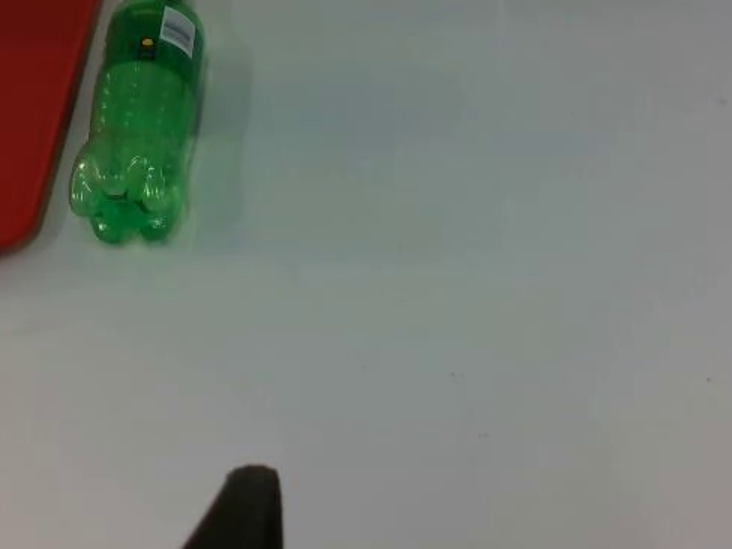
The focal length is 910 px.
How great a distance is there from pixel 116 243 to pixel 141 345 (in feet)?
0.237

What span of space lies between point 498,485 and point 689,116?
28.8 centimetres

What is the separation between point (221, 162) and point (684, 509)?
1.044ft

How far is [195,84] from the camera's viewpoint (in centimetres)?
55.3

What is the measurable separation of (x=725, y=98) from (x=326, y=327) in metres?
0.305

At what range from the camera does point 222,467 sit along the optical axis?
0.420m

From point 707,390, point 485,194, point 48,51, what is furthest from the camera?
point 48,51

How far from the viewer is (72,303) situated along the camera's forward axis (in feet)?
1.581

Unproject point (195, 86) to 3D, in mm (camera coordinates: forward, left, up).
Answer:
(553, 103, 115)

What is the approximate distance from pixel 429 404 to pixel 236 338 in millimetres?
105

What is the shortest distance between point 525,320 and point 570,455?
0.079m

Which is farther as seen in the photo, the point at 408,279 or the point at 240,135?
the point at 240,135

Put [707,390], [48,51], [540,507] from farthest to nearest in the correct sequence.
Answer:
[48,51] → [707,390] → [540,507]

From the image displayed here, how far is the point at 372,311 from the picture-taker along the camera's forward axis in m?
0.479

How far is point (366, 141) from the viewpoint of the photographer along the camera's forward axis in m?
0.565

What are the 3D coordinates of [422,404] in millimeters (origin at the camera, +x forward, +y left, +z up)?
(443, -27, -63)

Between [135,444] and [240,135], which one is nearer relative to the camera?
[135,444]

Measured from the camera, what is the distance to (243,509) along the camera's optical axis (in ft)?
0.325

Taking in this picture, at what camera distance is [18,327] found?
472 millimetres

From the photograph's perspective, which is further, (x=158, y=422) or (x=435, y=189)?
(x=435, y=189)

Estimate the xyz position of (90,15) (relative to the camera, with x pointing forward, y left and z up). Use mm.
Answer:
(638, 193, 182)

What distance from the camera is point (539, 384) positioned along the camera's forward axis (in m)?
0.451

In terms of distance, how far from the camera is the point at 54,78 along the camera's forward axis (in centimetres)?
60.0
